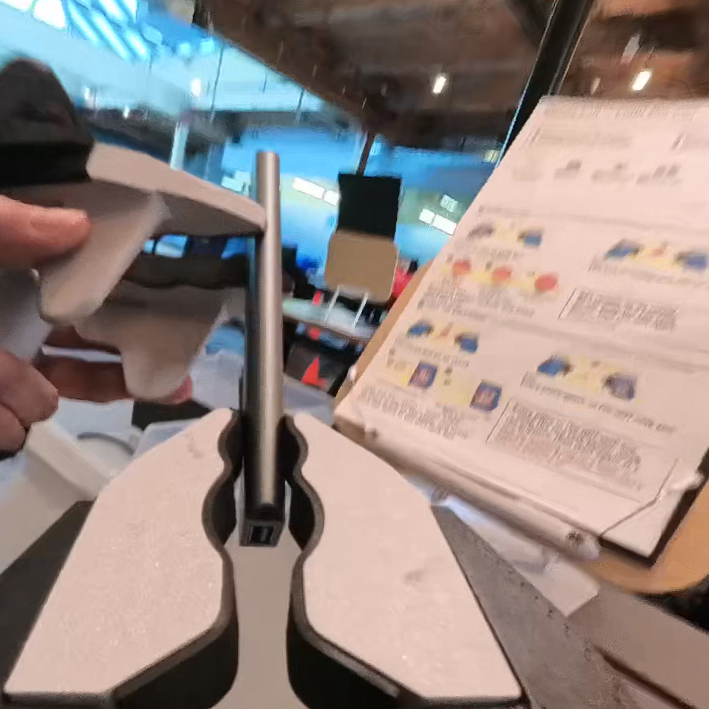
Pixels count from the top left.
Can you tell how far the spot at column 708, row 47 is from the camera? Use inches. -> It's 174.1in away.
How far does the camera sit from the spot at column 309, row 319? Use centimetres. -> I'd say 220.6cm.
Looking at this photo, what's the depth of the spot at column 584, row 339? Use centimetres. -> 49.4cm, roughly.
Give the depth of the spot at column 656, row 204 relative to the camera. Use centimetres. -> Around 55.2cm.
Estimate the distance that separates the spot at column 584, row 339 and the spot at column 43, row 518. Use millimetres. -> My estimate is 484mm.
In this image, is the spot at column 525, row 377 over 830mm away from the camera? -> no
